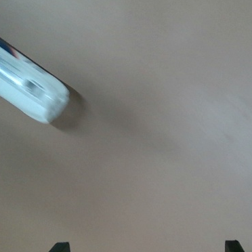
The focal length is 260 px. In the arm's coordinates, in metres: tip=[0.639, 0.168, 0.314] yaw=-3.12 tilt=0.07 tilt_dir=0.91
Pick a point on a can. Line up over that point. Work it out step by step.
Can: at (5, 68)
Where the gripper would land: (165, 152)
Gap right in the image ≈ -0.236 m
Gap up in the image ≈ 0.144 m
Image right, in the arm's axes = (cos(yaw), sin(yaw)) = (cos(-3.12), sin(-3.12)) = (-1.000, -0.022)
Image up, in the arm's axes = (-sin(yaw), cos(yaw)) = (0.022, -1.000)
Move = gap right · image right + gap up · image up = -0.236 · (-1.000, -0.022) + 0.144 · (0.022, -1.000) = (0.239, -0.139) m
Target = tip + move = (0.639, 0.168) + (0.239, -0.139) = (0.878, 0.029) m
Length of the move = √(0.239² + (-0.139)²) = 0.276 m
Already lined up (within 0.02 m)? 0.276 ≥ 0.02, so no
